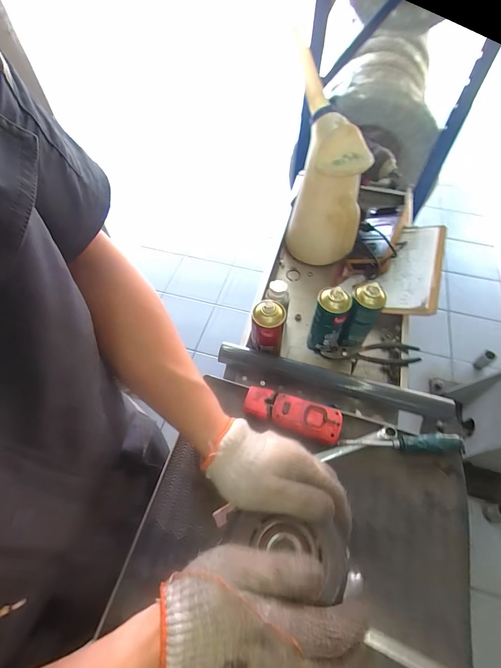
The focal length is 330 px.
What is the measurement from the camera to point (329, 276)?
2.839ft

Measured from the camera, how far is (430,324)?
5.193ft

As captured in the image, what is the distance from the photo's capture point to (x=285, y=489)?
30.0 cm

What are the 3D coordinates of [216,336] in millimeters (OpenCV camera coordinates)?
(-182, 13, 1733)

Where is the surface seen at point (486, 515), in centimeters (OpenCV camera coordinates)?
(87.6, 67.4, 120.6)

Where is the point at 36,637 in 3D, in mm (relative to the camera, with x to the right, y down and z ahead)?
(-165, 233, 250)

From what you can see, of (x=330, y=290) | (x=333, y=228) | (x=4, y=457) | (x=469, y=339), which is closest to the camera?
(x=4, y=457)

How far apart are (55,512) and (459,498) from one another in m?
0.53

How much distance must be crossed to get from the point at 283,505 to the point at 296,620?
0.08 meters

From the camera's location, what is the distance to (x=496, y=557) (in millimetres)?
1138

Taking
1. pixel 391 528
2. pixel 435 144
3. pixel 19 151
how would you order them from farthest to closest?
1. pixel 435 144
2. pixel 391 528
3. pixel 19 151

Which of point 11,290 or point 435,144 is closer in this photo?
point 11,290

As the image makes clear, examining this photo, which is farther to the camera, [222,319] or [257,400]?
[222,319]

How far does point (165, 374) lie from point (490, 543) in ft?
4.74

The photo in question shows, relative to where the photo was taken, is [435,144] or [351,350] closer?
[351,350]

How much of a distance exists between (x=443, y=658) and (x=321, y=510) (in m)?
0.29

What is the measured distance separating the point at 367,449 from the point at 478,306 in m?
1.86

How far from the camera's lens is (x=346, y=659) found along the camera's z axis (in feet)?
0.81

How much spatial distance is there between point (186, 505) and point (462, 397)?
53.19 inches

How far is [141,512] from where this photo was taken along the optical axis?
474 mm

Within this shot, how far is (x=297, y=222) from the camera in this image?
830 millimetres

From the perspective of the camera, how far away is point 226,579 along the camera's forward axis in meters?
0.25

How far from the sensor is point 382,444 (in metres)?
0.52
